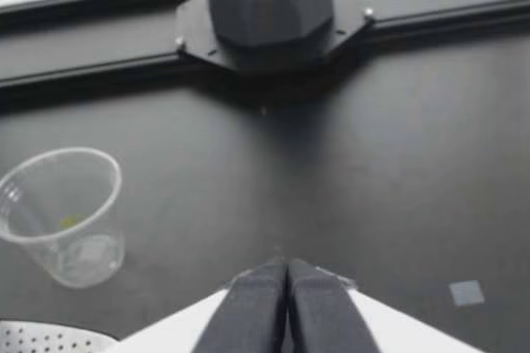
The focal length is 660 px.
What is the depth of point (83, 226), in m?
0.412
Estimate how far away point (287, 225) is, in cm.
48.5
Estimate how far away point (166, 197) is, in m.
0.522
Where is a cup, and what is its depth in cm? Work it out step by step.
Location: (53, 206)
Endpoints: (51, 151), (56, 279)
Span in pixels = √((56 - 51)² + (279 - 151)²) = 128 px
Physical span ≈ 9.1 cm
Distance = focal length × physical span / span in pixels = 660 × 9.1 / 128 = 46.9 cm
